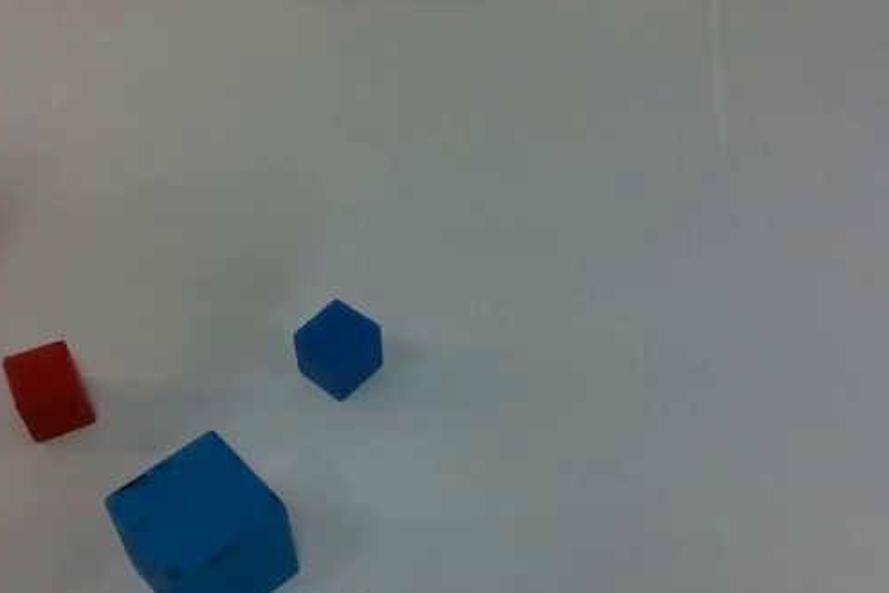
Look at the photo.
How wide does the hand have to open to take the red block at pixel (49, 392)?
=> About 3.0 centimetres.
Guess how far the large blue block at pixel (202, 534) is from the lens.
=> About 40.0 centimetres.
